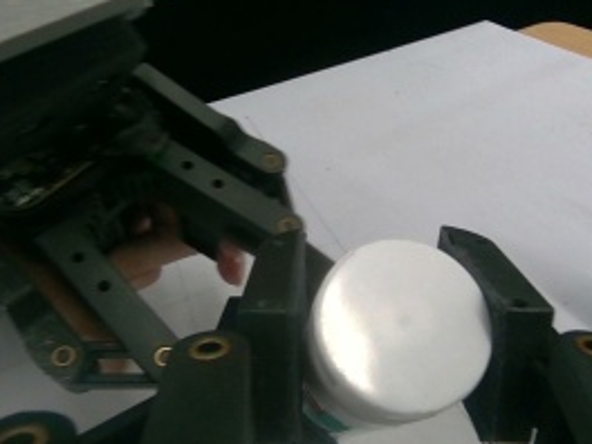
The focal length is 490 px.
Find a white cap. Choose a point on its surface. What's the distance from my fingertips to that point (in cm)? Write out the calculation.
Where the fingertips would meet: pixel (367, 270), depth ≈ 11.2 cm
White cap: pixel (400, 339), depth ≈ 7.7 cm
Forward = object depth − fingertip depth = 7.7 − 11.2 = -3.5 cm
Right of the fingertips ≈ 0.2 cm
Down from the fingertips ≈ 0.9 cm
Distance = √(forward² + right² + down²) = √((-3.5)² + 0.2² + 0.9²) = 3.6 cm
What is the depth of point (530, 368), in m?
0.076
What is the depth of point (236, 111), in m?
0.447
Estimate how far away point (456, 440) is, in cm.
19.1
